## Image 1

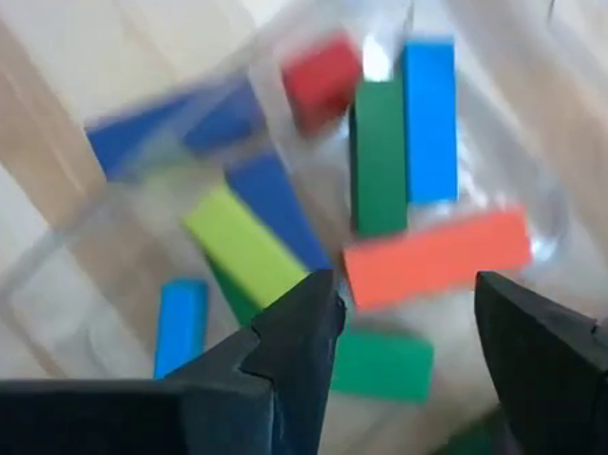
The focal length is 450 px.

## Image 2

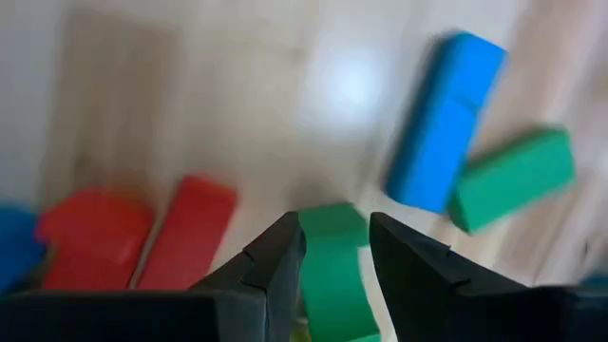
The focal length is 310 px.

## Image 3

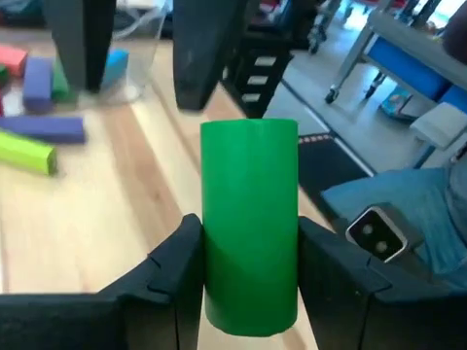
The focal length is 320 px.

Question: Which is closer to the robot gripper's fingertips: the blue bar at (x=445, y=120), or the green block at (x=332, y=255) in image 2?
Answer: The green block.

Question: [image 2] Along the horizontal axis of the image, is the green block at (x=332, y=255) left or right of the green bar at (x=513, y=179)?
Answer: Left.

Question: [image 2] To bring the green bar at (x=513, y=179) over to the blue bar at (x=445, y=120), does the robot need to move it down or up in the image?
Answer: Up.

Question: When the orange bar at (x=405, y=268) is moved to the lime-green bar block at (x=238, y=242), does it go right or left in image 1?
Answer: Left.

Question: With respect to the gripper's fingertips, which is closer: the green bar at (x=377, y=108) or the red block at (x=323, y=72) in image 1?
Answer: The red block.

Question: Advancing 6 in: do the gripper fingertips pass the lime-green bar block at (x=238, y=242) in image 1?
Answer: Yes.

